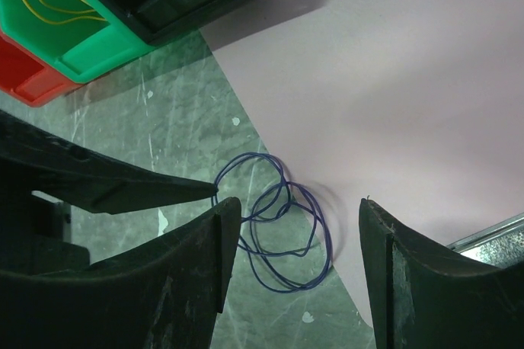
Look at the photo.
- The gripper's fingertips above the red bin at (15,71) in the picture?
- No.
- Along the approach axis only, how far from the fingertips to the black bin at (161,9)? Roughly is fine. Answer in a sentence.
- To be level with the black bin at (161,9), the gripper must still advance 14 centimetres.
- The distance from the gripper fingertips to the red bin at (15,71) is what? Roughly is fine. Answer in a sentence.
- The gap from the gripper tips to the red bin at (15,71) is around 41 centimetres.
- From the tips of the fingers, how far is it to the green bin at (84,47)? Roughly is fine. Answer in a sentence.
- Measured from the fingertips, the green bin at (84,47) is 25 centimetres away.
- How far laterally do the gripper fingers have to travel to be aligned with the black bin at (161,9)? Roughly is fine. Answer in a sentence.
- Measured sideways from the fingers, the position of the black bin at (161,9) is 10 centimetres left.
